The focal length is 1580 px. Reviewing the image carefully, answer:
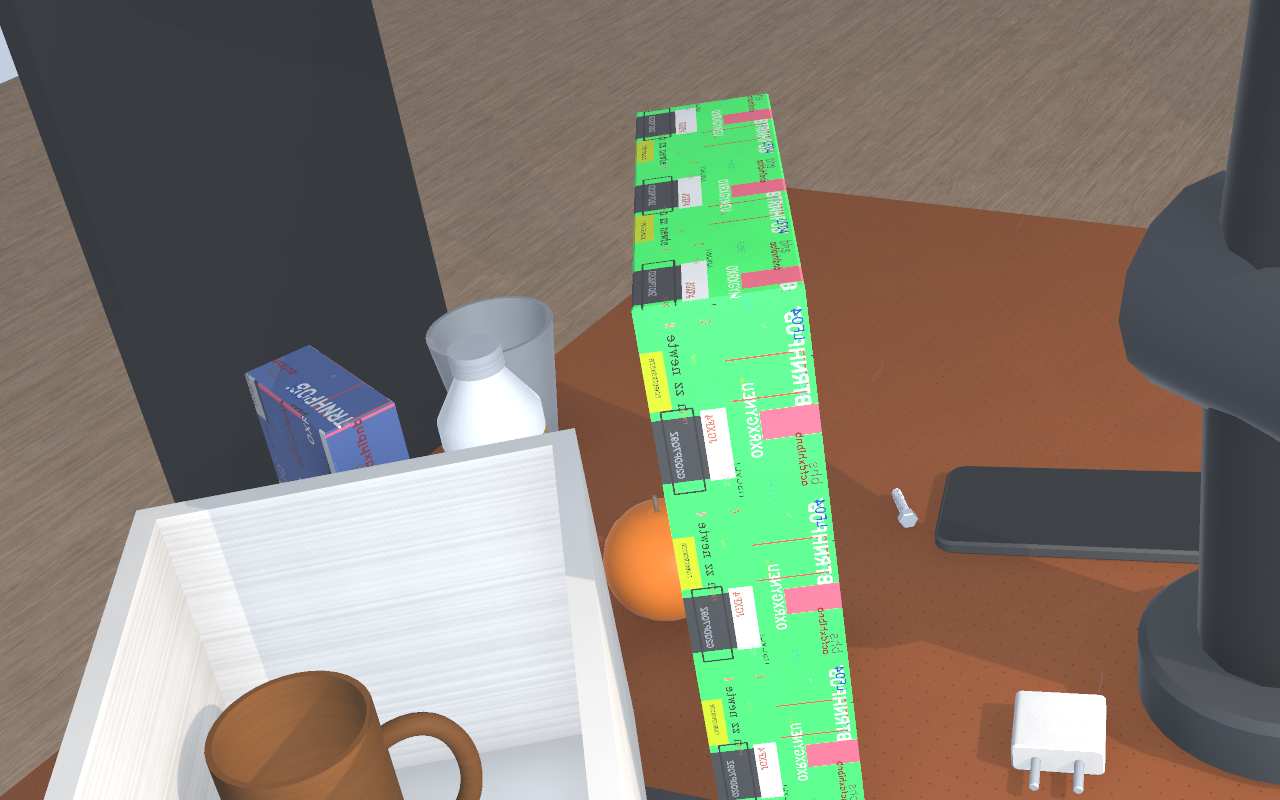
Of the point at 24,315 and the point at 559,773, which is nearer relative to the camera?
the point at 559,773

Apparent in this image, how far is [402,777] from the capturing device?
2.553ft

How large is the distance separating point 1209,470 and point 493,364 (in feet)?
1.239

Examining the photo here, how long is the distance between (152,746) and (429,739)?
16.8 centimetres

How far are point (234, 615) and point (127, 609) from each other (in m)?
0.090

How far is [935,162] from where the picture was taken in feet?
11.707

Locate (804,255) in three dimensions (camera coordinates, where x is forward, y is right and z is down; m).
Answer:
(1.223, 0.127, -0.112)

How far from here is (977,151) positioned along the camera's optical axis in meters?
3.585

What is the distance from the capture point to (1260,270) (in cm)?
60.8

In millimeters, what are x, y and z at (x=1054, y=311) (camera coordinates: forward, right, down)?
(1086, 284, -61)

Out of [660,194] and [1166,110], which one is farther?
[1166,110]

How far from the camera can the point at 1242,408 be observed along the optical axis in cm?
62.7

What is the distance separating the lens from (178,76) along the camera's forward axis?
2.211 metres

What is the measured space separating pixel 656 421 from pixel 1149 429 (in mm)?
492

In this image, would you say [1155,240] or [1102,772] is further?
[1102,772]

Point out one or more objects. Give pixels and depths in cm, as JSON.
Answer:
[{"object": "charger", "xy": [1059, 735], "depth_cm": 71.8}, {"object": "bolt", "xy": [905, 513], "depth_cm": 89.4}]

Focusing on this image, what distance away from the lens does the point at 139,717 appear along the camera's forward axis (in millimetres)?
631

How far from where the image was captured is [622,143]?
156.60 inches
